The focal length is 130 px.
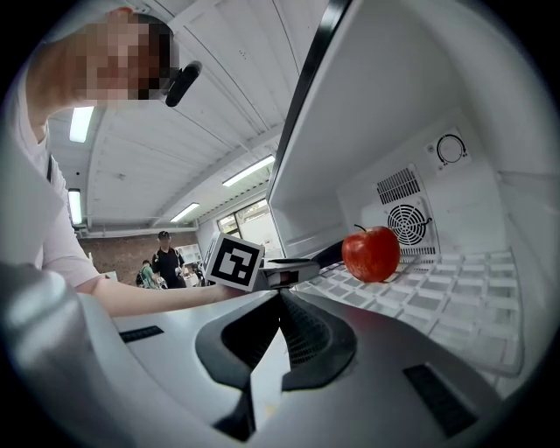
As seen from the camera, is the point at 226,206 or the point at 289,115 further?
the point at 226,206

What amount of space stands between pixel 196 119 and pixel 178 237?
3.72 metres

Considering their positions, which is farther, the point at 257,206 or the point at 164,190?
the point at 257,206

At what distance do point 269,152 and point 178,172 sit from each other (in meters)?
1.88

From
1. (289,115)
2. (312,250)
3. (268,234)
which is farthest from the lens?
(268,234)

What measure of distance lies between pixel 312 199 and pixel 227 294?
0.979 feet

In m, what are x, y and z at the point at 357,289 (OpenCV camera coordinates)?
(0.102, 0.087, 0.151)

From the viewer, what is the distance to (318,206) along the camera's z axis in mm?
356

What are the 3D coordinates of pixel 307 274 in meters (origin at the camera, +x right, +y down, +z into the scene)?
(0.047, 0.089, 0.223)

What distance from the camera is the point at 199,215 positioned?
3925 mm

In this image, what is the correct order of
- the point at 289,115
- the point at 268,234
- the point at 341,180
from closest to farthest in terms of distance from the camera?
1. the point at 289,115
2. the point at 341,180
3. the point at 268,234

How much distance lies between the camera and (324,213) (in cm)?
35.7

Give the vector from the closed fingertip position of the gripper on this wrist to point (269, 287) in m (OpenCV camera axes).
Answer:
(-0.009, 0.044, 0.083)

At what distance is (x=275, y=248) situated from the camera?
3.58 m

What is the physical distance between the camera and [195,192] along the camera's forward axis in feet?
9.25

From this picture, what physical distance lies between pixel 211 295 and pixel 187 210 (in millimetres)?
3535

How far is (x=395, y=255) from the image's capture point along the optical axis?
0.13m

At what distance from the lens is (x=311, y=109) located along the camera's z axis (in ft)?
0.29

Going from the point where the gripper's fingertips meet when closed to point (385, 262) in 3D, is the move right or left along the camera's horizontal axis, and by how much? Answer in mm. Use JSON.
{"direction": "right", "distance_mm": 129}

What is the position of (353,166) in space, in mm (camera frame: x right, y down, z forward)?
(141, -110, 224)

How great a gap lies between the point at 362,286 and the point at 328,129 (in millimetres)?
194

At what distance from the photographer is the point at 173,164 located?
1846 mm

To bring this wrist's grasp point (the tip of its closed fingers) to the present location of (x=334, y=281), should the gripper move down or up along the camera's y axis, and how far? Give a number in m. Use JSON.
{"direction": "down", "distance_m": 0.043}

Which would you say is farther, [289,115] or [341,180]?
[341,180]

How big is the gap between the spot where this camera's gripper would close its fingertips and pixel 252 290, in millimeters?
78

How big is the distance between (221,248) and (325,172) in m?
0.21

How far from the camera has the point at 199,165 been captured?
220.3 centimetres
